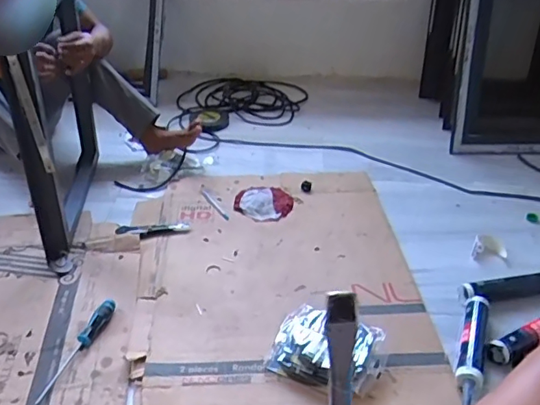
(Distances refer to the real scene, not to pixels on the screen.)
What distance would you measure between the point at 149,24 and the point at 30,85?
1104 millimetres

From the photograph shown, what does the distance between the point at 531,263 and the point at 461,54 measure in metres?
0.677

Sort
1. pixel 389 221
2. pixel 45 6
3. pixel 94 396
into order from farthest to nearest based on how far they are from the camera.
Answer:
1. pixel 389 221
2. pixel 45 6
3. pixel 94 396

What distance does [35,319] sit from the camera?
42.72 inches

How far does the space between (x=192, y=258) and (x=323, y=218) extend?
1.195 ft

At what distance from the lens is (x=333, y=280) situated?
1177 mm

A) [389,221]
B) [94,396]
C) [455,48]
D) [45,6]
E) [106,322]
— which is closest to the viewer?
[94,396]

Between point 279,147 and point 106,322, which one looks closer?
point 106,322

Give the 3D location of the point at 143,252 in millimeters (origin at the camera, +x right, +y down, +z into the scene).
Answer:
(-311, 123, 1256)

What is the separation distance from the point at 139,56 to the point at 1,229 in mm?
1123

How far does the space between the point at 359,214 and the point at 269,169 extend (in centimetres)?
37.9

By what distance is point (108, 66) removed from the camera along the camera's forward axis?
150.9 cm

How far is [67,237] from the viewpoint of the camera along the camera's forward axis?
126.0 centimetres

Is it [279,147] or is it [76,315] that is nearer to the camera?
[76,315]

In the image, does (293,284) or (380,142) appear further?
(380,142)

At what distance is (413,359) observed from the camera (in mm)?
1008

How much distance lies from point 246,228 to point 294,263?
0.609 ft

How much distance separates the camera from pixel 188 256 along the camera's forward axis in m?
1.246

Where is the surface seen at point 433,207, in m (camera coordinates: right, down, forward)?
(0.463, 0.014, 1.463)

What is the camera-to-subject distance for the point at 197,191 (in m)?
1.468

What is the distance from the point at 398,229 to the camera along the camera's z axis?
52.73 inches

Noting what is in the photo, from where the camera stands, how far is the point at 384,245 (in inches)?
50.58

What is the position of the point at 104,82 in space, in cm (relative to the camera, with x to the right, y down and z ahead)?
(-48.2, -35.0, 149.5)
